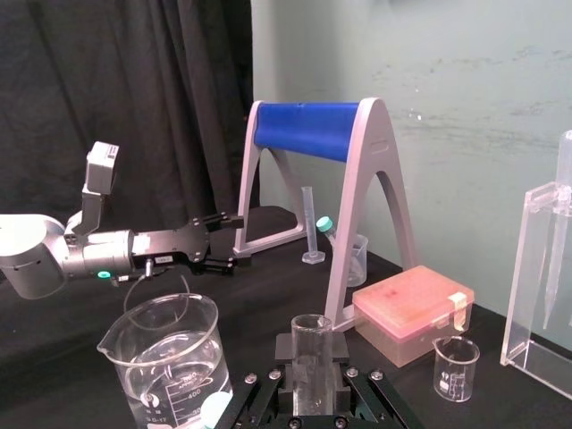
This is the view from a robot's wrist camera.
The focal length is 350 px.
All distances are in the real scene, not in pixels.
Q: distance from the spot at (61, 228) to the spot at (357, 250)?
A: Approximately 40.1 cm.
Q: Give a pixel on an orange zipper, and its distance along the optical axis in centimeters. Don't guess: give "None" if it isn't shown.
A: None
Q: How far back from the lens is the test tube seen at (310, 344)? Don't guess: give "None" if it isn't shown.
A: 14.9 cm, roughly.
